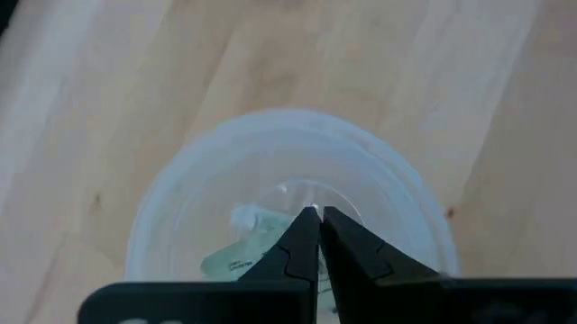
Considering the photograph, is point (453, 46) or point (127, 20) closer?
point (453, 46)

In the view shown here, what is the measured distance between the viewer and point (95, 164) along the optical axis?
0.169 metres

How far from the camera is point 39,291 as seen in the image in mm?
165

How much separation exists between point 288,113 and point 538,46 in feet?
0.394

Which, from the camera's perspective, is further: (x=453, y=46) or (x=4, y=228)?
(x=4, y=228)

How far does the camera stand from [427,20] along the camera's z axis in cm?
14.5

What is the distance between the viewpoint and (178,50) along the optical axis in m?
0.169

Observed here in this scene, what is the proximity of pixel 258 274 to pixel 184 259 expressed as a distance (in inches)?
4.24

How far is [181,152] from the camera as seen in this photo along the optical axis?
15.9 cm

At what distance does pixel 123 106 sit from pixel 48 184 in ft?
0.215

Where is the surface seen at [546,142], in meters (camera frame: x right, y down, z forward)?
(0.113, -0.010, 0.128)

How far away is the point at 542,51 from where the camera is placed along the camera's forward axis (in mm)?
133

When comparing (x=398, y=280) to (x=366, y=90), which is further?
(x=366, y=90)

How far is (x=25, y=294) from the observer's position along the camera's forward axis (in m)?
0.166

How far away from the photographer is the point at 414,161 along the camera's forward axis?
13.6cm

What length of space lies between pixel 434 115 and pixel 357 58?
0.047 m

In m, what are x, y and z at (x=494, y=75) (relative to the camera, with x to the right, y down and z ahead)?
(0.095, -0.042, 0.135)

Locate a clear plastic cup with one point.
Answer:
(288, 207)
